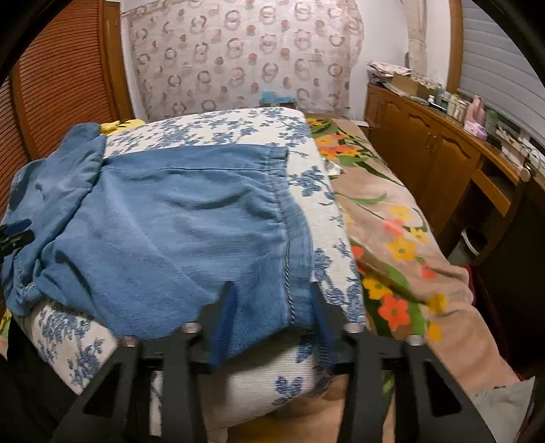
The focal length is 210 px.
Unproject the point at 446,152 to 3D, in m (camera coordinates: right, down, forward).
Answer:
(0.930, -0.388, 0.833)

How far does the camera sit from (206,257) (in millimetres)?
144

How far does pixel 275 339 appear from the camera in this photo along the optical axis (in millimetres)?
106

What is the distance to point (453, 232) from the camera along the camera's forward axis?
90.7cm

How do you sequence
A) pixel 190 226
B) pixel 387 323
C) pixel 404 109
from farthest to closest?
pixel 404 109 > pixel 387 323 > pixel 190 226

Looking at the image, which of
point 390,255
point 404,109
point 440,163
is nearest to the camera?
point 390,255

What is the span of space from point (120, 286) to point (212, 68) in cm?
210.9

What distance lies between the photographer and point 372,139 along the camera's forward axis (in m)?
1.737

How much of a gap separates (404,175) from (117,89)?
6.731ft

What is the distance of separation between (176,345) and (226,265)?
0.078 meters

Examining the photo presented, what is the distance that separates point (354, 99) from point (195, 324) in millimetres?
2250

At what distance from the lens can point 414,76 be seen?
45.97 inches

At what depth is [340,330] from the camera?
0.075 m

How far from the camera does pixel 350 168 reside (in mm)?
699

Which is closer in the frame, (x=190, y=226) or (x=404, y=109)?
(x=190, y=226)

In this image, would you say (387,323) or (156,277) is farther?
(387,323)

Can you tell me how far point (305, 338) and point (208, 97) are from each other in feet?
7.159

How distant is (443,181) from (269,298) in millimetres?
1238

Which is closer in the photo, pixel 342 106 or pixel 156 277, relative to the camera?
pixel 156 277

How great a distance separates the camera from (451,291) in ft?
1.013

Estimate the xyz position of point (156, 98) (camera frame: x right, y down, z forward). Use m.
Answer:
(-1.176, -1.282, 1.709)

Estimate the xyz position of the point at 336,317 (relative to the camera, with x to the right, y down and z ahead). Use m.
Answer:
(0.027, 0.041, 0.083)

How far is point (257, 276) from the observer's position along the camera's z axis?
13.1cm
